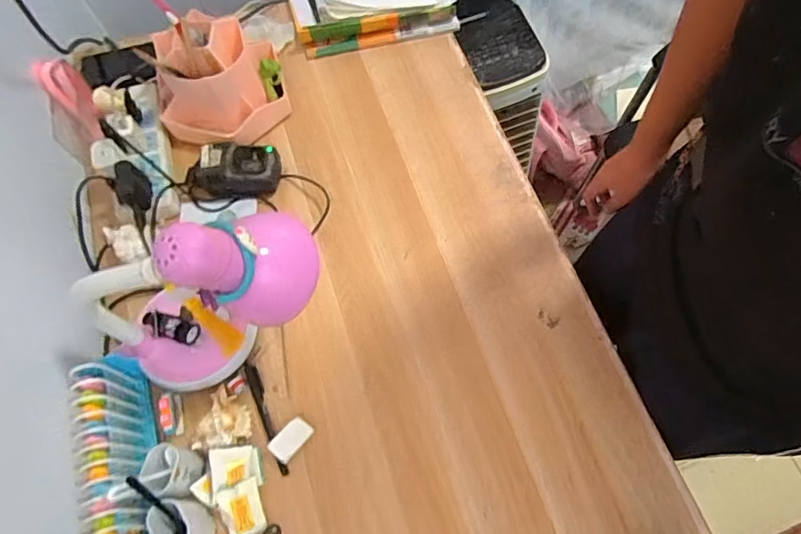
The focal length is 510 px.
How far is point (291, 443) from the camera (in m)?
0.578
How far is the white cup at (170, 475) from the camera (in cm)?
54.7
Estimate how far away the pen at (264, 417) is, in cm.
59.4
